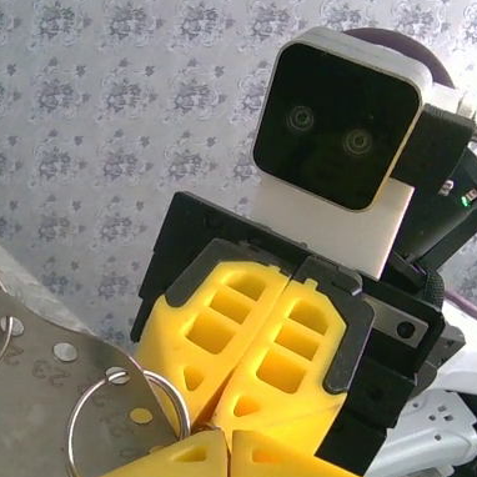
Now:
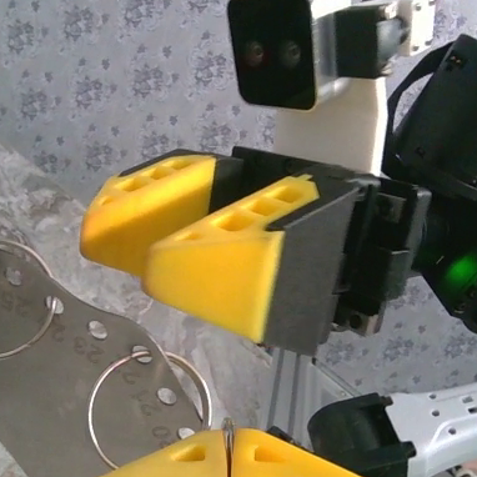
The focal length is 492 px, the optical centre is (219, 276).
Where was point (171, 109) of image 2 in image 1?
[80, 129]
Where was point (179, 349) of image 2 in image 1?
hidden
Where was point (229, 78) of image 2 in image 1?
[141, 108]
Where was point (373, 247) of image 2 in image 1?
moved
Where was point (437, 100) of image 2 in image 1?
moved
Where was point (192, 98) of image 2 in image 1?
[101, 121]
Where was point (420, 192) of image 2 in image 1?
moved
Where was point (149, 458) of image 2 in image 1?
on the gripper
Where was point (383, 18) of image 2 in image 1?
moved
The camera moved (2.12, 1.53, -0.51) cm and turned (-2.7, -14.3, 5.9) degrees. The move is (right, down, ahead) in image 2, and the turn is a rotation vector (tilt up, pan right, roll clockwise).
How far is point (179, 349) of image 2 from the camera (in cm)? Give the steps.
In image 1: hidden, so can't triangulate
Depth ~ 56.1 cm
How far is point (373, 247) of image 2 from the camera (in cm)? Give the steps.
In image 1: it moved, so can't triangulate
Depth ~ 17.7 cm
